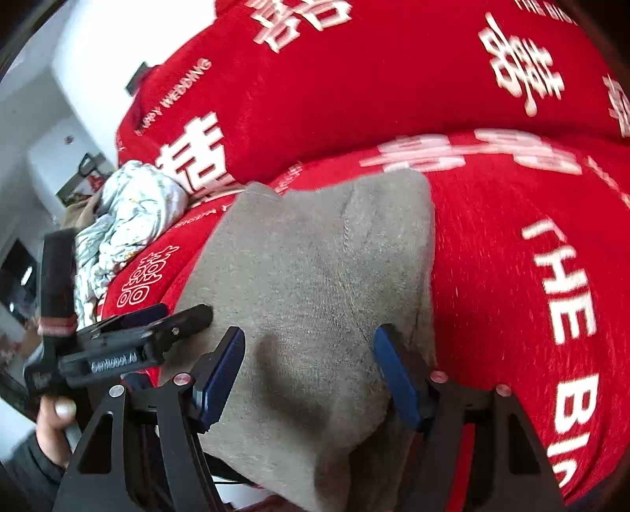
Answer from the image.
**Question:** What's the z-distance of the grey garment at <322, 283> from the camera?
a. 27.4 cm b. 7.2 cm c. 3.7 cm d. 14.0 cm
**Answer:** d.

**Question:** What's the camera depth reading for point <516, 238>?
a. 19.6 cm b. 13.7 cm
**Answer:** b.

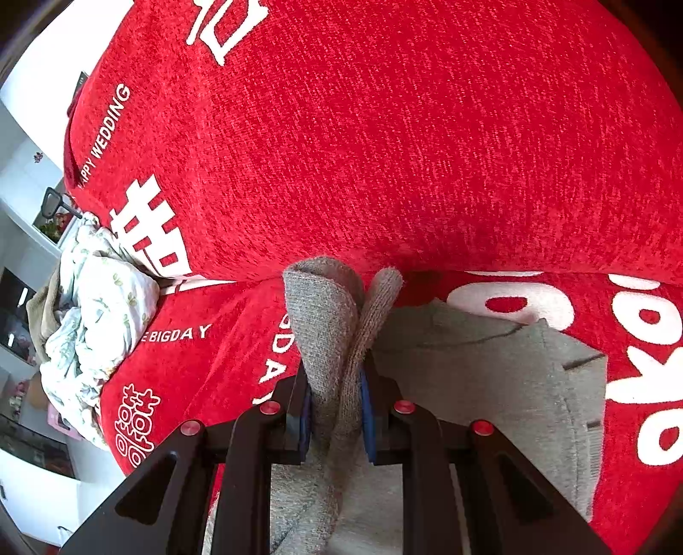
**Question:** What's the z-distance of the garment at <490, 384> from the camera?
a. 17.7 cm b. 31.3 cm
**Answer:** a.

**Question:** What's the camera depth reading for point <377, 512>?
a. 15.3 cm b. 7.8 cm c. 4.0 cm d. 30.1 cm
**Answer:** a.

